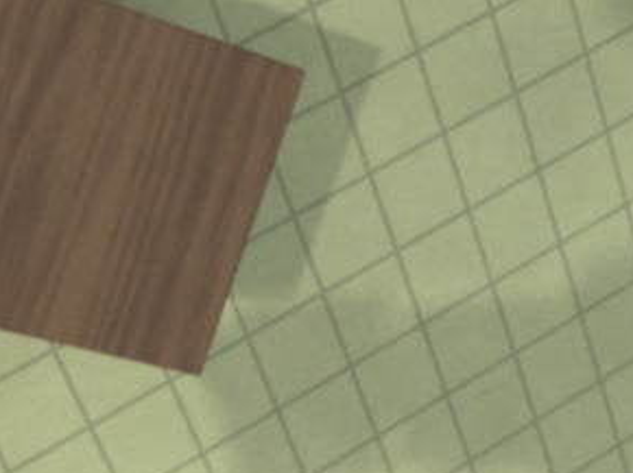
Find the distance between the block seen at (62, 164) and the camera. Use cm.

It's roughly 21.9 centimetres from the lens.

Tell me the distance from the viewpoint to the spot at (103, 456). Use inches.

Roughly 11.5 inches.

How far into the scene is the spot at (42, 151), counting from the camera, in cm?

I'd say 21.7 centimetres.

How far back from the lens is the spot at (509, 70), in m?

It's 0.317 metres away.

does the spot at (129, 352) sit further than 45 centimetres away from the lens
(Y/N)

N

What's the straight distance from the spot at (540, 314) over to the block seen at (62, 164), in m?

It comes to 0.148 metres.

